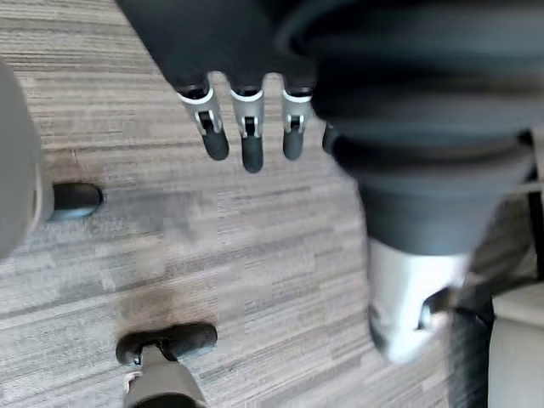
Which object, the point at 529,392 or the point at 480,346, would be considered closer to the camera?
the point at 529,392

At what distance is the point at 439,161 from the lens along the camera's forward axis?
0.071m

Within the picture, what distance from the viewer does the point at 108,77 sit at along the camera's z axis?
510 mm

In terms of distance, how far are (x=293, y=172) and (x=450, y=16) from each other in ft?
2.094

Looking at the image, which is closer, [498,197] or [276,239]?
[498,197]

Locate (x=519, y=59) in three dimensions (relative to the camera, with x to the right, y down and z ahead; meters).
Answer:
(0.046, -0.029, 0.049)

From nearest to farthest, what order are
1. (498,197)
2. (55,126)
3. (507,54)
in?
(507,54) → (498,197) → (55,126)

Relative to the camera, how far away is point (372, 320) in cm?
14.1

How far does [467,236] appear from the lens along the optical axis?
8.9 centimetres

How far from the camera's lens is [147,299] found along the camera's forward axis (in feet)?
1.719

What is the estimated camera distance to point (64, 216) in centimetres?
45.3

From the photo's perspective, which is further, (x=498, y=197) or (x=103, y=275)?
(x=103, y=275)

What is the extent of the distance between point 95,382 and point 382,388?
751mm

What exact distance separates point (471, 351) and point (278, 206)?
964 millimetres

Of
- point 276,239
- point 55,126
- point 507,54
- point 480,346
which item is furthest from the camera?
point 480,346

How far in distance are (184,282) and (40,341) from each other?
258 mm

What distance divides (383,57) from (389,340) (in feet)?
0.453

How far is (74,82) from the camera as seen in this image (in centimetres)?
48.8

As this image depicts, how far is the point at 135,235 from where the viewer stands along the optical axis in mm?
519

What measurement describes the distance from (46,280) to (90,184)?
0.188 m

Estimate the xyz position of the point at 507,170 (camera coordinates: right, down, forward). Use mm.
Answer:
(60, -11, 69)

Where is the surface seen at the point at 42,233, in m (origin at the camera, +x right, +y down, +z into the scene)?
(-0.430, 0.041, 0.459)

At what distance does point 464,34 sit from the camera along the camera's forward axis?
1.75 inches
